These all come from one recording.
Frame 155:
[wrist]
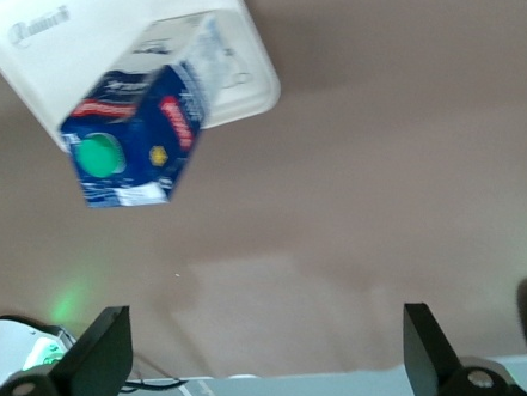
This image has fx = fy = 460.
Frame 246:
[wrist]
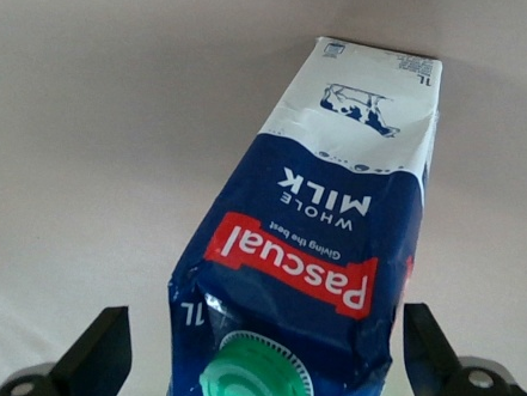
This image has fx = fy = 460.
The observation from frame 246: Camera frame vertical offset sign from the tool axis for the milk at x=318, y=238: Up.
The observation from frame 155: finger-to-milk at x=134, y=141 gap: 8in.
